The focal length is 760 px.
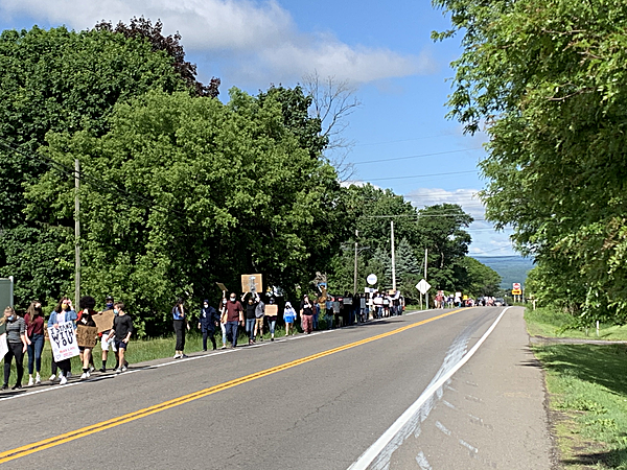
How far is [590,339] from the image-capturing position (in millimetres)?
35094

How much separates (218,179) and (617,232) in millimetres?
24292

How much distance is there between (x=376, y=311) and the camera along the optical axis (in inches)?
2156

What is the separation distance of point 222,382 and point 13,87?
2713 centimetres

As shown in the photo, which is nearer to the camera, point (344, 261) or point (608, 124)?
point (608, 124)

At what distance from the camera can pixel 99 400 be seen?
509 inches

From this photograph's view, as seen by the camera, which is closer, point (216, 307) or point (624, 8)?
point (624, 8)

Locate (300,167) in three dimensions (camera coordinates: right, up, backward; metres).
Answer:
(-0.68, 3.51, -39.62)

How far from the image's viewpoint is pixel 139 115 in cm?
3262

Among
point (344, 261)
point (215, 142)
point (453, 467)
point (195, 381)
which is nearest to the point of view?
point (453, 467)

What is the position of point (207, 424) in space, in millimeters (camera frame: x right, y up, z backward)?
(-1435, -2567, -10297)

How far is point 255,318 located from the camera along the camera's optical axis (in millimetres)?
28625

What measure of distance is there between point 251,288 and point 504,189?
15189mm

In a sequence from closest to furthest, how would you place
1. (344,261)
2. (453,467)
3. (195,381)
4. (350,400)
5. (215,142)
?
(453,467), (350,400), (195,381), (215,142), (344,261)

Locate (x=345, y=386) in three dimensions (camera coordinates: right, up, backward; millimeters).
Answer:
(599, -2858, -14305)

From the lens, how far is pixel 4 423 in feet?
35.4

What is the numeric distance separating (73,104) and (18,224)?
636cm

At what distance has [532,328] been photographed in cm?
3994

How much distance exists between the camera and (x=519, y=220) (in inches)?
703

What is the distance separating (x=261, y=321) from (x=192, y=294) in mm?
5045

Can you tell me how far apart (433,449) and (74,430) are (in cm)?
465

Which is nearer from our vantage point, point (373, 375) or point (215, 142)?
point (373, 375)

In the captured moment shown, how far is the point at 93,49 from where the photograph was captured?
124ft
